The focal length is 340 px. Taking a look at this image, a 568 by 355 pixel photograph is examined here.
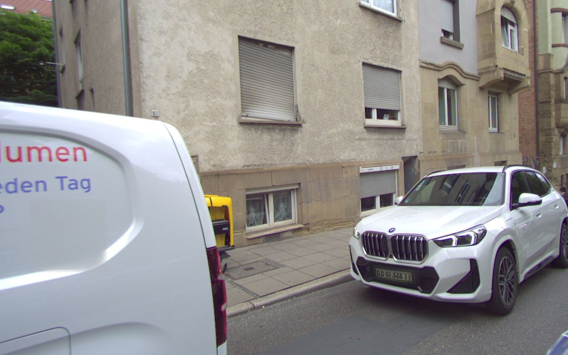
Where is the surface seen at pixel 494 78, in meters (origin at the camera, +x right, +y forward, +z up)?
(8.41, 13.13, 3.79)

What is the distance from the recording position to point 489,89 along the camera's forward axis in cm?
1405

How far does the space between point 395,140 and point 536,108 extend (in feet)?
51.0

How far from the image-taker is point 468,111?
12.8 metres

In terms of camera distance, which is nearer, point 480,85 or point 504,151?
point 480,85

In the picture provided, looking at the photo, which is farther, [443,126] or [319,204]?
[443,126]

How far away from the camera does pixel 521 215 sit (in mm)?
4039

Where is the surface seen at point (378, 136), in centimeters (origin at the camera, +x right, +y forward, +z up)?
(270, 952, 111)

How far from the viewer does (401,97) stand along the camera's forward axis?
33.9 ft

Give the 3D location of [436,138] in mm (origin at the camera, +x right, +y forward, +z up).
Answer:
(5275, 11471, 1294)

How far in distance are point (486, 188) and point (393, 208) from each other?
2486 mm

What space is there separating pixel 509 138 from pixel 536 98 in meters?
7.05

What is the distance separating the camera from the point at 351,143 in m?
8.90

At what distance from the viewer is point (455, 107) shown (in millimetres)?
13080

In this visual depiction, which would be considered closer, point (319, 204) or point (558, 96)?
point (319, 204)

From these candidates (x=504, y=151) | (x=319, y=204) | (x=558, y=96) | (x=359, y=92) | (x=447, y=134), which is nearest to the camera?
(x=319, y=204)

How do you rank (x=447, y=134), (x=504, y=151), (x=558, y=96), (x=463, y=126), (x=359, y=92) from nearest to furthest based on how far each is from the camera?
1. (x=359, y=92)
2. (x=447, y=134)
3. (x=463, y=126)
4. (x=504, y=151)
5. (x=558, y=96)

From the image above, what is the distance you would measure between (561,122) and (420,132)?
587 inches

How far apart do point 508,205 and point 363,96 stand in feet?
18.5

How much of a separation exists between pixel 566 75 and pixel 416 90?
15.2m

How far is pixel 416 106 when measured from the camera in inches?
420

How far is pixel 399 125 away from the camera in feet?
33.1

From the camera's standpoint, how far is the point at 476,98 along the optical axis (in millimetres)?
13207
